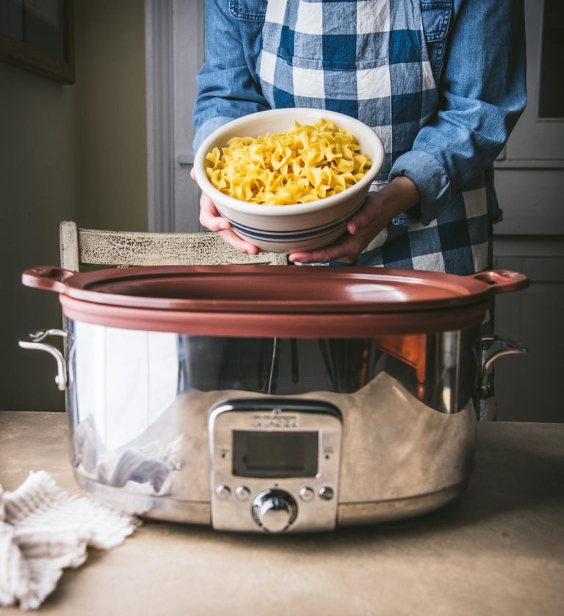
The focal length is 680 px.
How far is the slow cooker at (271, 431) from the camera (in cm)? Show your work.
Endpoints: (31, 339), (520, 352)
Actual span ≈ 38.2 cm
Span in the image = √((520 − 31)² + (352 − 339)²) = 489 px
Distance from the camera = focal length × actual span / span in the image = 680 × 38.2 / 489 = 53.1 cm
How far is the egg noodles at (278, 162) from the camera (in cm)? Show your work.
Endpoints: (211, 184), (361, 147)
Actual span ≈ 18.2 cm
Span in the image = √((361 − 211)² + (184 − 147)²) = 154 px
Distance from the camera = focal length × actual span / span in the image = 680 × 18.2 / 154 = 80.4 cm
